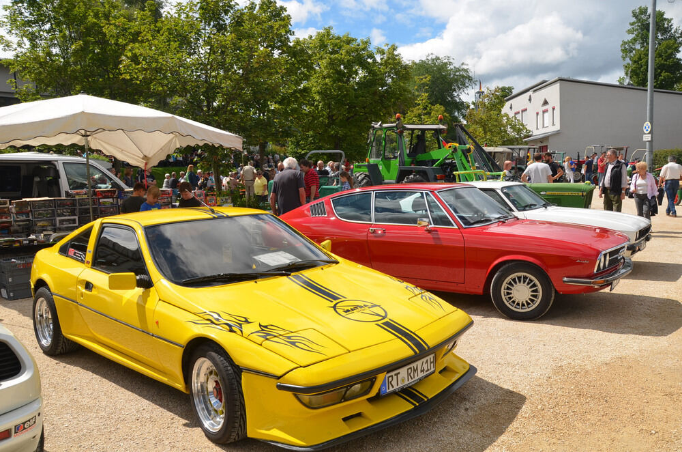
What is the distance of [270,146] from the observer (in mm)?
43906

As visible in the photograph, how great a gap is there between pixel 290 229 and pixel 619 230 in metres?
5.45

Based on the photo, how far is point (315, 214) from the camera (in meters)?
7.59

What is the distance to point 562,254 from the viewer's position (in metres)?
5.72

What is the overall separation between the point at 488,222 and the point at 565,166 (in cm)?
1944

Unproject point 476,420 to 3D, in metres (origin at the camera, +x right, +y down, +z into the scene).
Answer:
(0.90, 1.29, 3.64)

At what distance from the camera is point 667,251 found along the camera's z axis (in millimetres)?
10039

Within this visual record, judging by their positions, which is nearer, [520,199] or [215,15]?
[520,199]

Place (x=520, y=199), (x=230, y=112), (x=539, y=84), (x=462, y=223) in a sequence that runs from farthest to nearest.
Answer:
(x=539, y=84)
(x=230, y=112)
(x=520, y=199)
(x=462, y=223)

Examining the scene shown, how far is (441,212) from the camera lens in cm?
657

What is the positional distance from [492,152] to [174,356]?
27.1 metres

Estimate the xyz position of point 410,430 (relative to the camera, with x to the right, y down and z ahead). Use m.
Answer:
(0.45, 1.31, 3.52)

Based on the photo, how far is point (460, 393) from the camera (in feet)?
13.4

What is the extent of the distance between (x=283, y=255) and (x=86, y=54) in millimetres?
26719

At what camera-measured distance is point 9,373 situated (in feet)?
9.09

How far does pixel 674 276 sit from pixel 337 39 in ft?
100

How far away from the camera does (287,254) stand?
178 inches

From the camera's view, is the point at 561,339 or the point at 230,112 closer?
the point at 561,339

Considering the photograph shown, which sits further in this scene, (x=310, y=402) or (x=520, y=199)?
(x=520, y=199)

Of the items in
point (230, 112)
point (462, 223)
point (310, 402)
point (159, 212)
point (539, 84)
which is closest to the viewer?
point (310, 402)

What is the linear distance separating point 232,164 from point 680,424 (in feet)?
47.8

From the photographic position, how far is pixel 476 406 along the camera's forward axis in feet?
12.6

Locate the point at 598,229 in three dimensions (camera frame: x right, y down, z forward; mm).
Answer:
(3111, 37, 6617)
